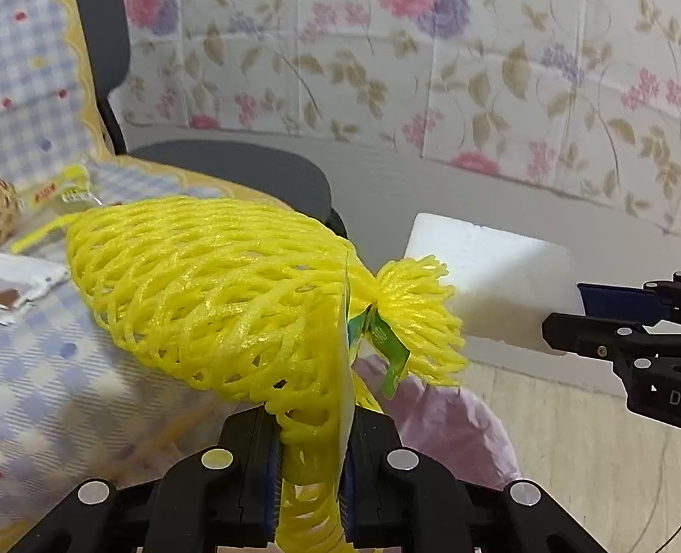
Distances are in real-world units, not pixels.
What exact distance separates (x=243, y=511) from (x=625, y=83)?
645 mm

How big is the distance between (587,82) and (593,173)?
140 mm

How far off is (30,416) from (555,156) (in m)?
0.668

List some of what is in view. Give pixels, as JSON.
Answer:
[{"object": "yellow mesh fruit net", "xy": [223, 307]}]

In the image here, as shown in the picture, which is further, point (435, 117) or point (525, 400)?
point (525, 400)

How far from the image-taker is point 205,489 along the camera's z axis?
0.064m

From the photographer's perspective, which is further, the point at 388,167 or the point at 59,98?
the point at 388,167

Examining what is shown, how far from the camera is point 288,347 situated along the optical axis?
90 millimetres

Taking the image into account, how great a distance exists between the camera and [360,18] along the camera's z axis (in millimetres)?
509

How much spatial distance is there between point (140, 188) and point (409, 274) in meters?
0.327

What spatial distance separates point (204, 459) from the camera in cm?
7.2

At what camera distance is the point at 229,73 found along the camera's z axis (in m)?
0.627

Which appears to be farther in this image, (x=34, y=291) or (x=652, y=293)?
(x=34, y=291)

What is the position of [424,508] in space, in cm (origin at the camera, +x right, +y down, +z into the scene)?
(1.6, 4.0, 6.1)

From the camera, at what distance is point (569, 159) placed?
522 millimetres

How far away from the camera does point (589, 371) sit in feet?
2.378

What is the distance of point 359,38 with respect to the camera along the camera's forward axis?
0.528 m

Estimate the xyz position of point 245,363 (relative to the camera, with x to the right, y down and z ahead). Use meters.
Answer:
(-0.022, 0.020, 0.089)
